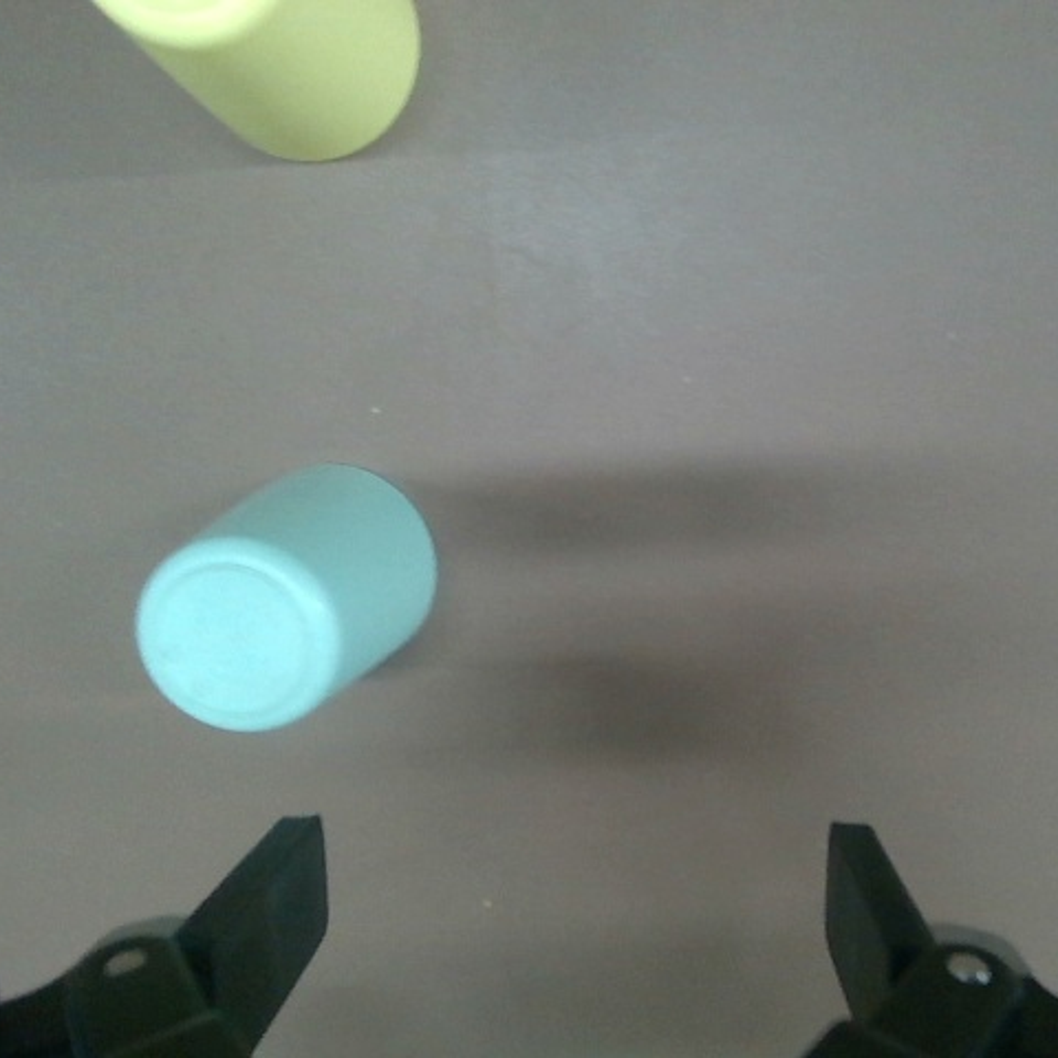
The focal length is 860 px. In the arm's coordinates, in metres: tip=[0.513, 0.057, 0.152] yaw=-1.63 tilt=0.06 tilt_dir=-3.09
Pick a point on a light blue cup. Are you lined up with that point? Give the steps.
Light blue cup: at (309, 583)
Going straight down, the gripper lands at: (604, 620)
Gap right in the picture ≈ -0.077 m
Gap up in the picture ≈ 0.034 m
Picture right, in the arm's axes = (cos(yaw), sin(yaw)) = (cos(-1.63), sin(-1.63)) = (-0.059, -0.998)
Picture up, in the arm's axes = (-sin(yaw), cos(yaw)) = (0.998, -0.059)
Move = gap right * picture right + gap up * picture up = -0.077 * (-0.059, -0.998) + 0.034 * (0.998, -0.059) = (0.038, 0.075) m
New position = tip + move = (0.513, 0.057) + (0.038, 0.075) = (0.551, 0.132) m
Length of the move = sqrt(0.038^2 + 0.075^2) = 0.084 m
Lined up (within 0.02 m)? 0.084 >= 0.02, so no
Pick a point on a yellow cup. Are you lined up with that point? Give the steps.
Yellow cup: at (309, 78)
Going straight down, the gripper lands at: (604, 620)
Gap right in the picture ≈ -0.078 m
Gap up in the picture ≈ 0.172 m
Picture right, in the arm's axes = (cos(yaw), sin(yaw)) = (cos(-1.63), sin(-1.63)) = (-0.059, -0.998)
Picture up, in the arm's axes = (-sin(yaw), cos(yaw)) = (0.998, -0.059)
Move = gap right * picture right + gap up * picture up = -0.078 * (-0.059, -0.998) + 0.172 * (0.998, -0.059) = (0.176, 0.068) m
New position = tip + move = (0.513, 0.057) + (0.176, 0.068) = (0.689, 0.125) m
Length of the move = sqrt(0.176^2 + 0.068^2) = 0.189 m
Lined up (within 0.02 m)? 0.189 >= 0.02, so no
